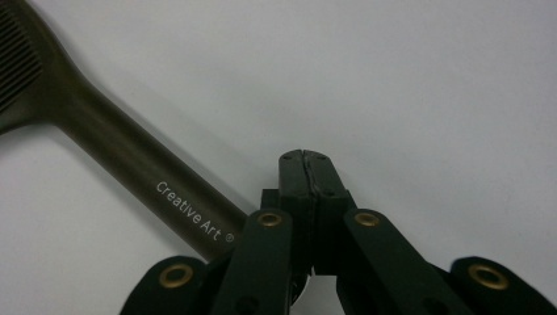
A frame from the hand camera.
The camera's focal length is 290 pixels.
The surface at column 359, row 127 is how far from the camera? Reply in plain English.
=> Measured from the camera, the surface at column 359, row 127 is 128 mm away.
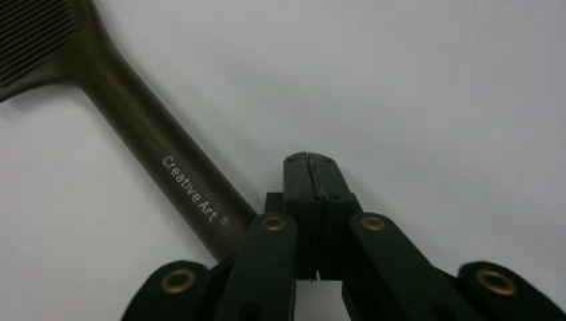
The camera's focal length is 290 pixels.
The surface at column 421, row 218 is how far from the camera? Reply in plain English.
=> Measured from the camera, the surface at column 421, row 218 is 117 mm away.
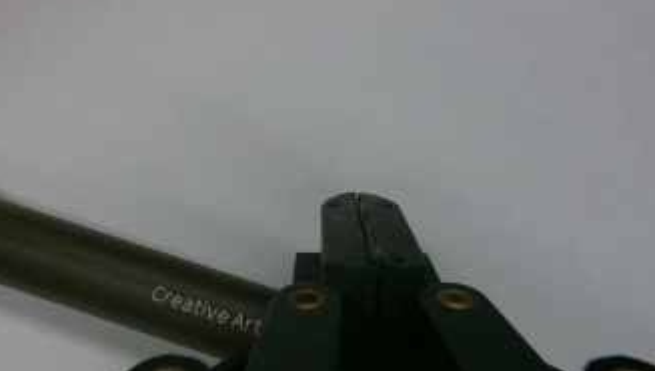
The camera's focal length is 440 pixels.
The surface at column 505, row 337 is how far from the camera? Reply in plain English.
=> Measured from the camera, the surface at column 505, row 337 is 62 mm away.
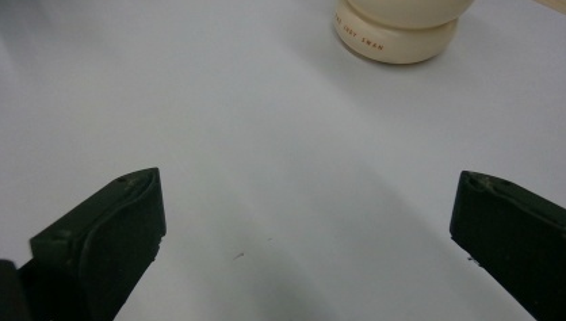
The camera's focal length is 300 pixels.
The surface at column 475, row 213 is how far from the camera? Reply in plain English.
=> Measured from the camera, the surface at column 475, row 213 is 79 mm away.
